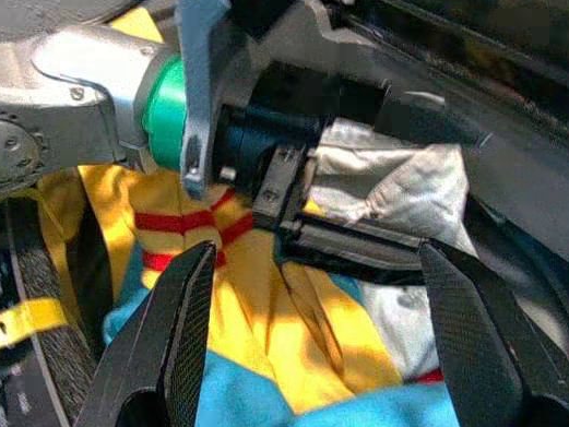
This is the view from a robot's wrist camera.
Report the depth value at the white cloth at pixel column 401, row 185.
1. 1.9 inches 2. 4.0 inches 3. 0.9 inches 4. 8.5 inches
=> 4
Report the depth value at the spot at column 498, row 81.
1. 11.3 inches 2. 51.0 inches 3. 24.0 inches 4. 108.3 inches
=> 1
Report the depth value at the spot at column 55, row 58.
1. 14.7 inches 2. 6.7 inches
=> 2
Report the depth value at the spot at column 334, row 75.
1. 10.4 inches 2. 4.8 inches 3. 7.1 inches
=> 3
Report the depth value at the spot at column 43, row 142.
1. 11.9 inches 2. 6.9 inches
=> 2
